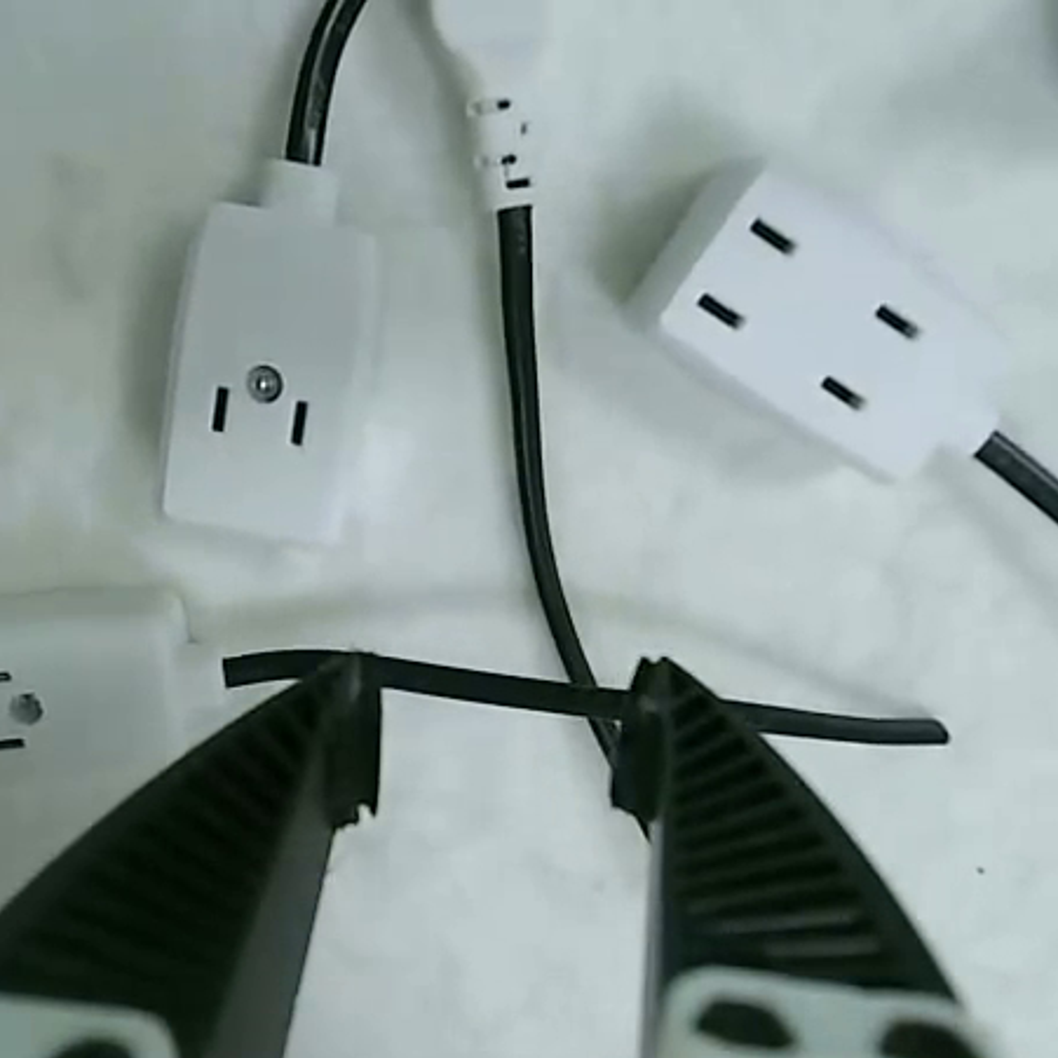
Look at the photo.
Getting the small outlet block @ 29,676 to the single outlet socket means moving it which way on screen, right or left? right
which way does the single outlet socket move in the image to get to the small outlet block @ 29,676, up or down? down
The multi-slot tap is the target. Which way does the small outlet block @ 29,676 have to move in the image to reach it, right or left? right
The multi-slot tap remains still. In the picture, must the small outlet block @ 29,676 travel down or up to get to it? up
